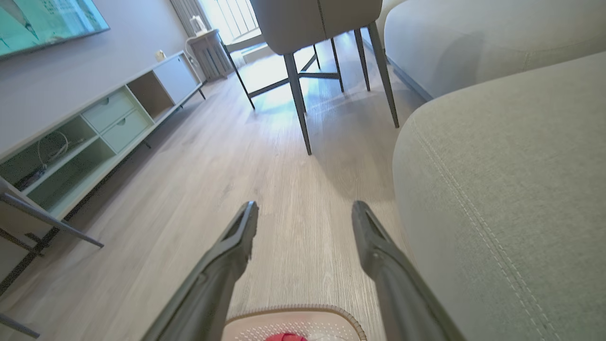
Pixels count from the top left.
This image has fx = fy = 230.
| the low cabinet at (x=85, y=138) distance to camera | 139 centimeters |
| the spot at pixel (x=443, y=172) z-depth | 29 centimeters |
| the spot at pixel (x=163, y=236) range from camera | 96 centimeters |
| depth of the spot at pixel (x=159, y=63) | 195 centimeters |
| point-to-point distance the low cabinet at (x=85, y=138)–the spot at pixel (x=103, y=88) | 73 centimeters |
